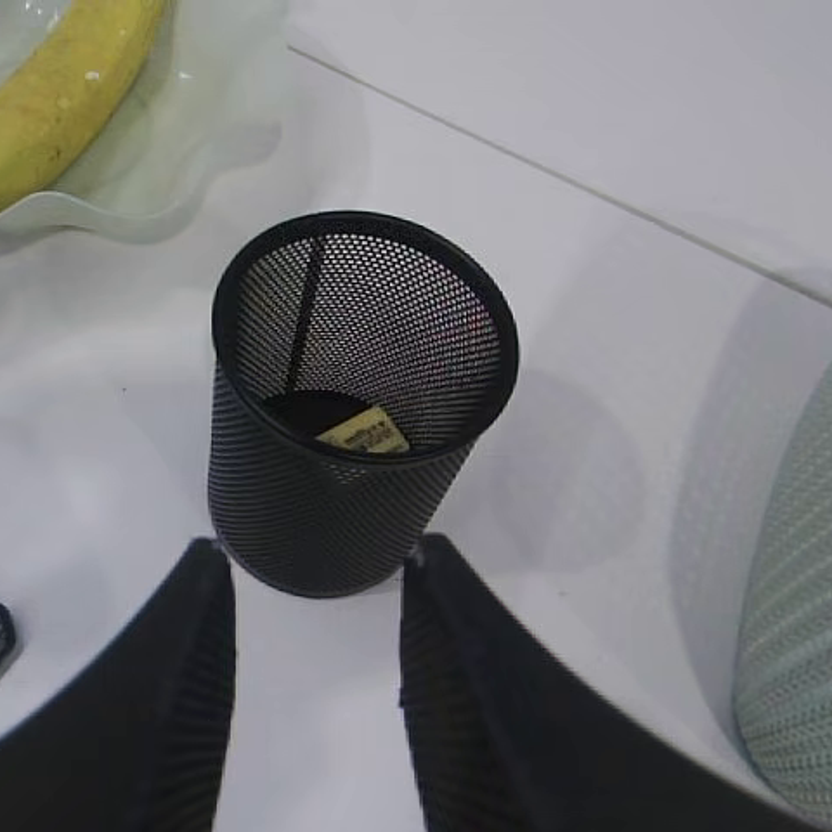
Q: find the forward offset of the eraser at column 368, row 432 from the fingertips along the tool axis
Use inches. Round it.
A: 7 inches in the pointing direction.
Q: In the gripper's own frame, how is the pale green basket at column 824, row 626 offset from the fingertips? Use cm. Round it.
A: Move 14 centimetres right, 8 centimetres down and 8 centimetres forward.
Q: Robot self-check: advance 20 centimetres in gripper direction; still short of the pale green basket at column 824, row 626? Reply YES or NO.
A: NO.
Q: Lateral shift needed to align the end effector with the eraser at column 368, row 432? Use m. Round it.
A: About 0.02 metres right, I think.
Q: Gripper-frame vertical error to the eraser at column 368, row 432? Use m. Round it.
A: The gripper's vertical error to the eraser at column 368, row 432, expressed in its own frame, is 0.07 metres down.
